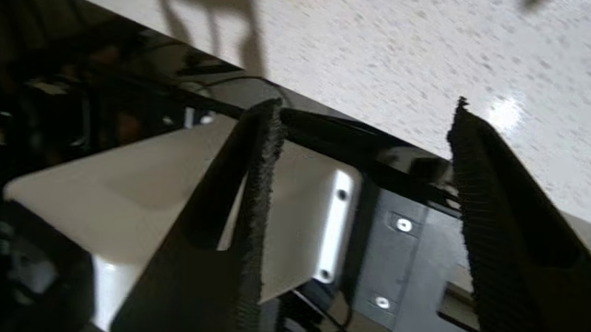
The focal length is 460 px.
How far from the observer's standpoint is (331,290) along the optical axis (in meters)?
0.483

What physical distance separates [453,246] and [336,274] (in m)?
0.130

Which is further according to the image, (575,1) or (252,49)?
(252,49)

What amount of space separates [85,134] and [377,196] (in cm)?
40.9

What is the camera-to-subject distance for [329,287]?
48.1cm

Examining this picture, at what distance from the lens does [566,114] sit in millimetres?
242

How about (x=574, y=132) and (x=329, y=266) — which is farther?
(x=329, y=266)

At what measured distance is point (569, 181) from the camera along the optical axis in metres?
0.262

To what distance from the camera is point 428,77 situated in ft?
0.916

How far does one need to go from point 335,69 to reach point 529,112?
0.422ft

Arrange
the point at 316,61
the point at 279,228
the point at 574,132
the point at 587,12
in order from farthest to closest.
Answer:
the point at 279,228 > the point at 316,61 > the point at 574,132 > the point at 587,12

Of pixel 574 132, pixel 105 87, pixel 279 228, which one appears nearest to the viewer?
pixel 574 132

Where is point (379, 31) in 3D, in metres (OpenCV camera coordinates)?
(0.052, -0.084, 0.281)

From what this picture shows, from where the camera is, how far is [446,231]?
390mm

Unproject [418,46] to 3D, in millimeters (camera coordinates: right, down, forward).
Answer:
(74, -72, 272)

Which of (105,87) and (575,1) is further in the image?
(105,87)

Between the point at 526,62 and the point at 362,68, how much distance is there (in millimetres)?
103

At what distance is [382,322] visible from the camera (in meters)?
0.468

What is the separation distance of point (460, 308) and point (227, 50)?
30.2cm

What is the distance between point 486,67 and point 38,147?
1.779 ft

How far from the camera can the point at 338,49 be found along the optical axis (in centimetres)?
30.6

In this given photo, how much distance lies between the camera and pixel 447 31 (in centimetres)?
25.6

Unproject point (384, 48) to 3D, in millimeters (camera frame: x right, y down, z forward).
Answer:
(56, -74, 286)
